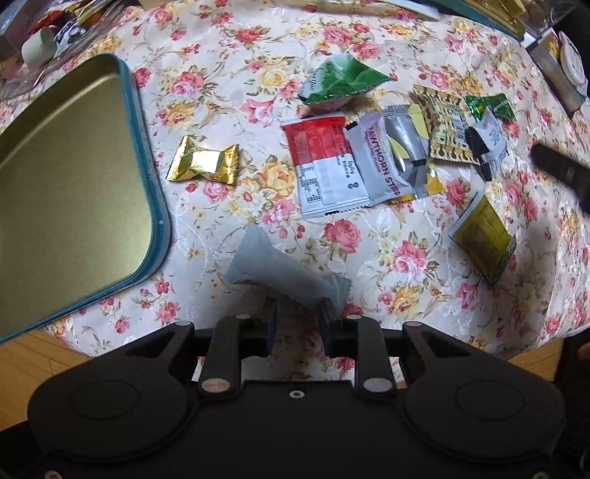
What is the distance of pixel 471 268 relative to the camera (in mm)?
201

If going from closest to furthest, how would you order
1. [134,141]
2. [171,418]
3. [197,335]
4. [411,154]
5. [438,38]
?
[171,418], [197,335], [134,141], [411,154], [438,38]

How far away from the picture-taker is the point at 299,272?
185mm

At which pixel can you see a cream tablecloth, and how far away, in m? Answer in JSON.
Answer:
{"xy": [229, 74], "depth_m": 0.196}

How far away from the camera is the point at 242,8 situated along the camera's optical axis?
188mm

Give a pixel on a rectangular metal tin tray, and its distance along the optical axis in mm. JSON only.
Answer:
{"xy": [66, 177], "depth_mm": 179}

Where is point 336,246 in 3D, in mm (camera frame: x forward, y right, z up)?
(195, 27, -4)

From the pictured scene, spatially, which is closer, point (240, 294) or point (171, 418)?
point (171, 418)

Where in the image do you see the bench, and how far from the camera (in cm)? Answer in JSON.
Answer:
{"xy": [229, 48], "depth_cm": 19.6}

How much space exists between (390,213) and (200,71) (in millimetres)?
199

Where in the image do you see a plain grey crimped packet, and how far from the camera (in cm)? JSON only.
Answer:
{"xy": [280, 269], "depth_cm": 18.3}

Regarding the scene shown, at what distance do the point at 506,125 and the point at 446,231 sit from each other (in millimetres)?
153

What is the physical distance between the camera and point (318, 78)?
182mm

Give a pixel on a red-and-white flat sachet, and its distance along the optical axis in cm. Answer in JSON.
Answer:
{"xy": [325, 166], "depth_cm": 18.6}

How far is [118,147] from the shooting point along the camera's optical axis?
0.184m

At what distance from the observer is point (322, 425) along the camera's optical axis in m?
0.049

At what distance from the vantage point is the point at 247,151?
0.195m

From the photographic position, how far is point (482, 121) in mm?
188

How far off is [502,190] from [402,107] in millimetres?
128

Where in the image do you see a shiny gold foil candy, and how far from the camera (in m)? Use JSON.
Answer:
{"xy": [204, 164], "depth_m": 0.175}

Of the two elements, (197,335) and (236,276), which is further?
(236,276)

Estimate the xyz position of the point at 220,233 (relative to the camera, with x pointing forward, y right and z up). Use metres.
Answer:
(0.190, -0.055, 0.005)

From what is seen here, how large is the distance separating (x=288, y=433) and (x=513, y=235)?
26.6 centimetres
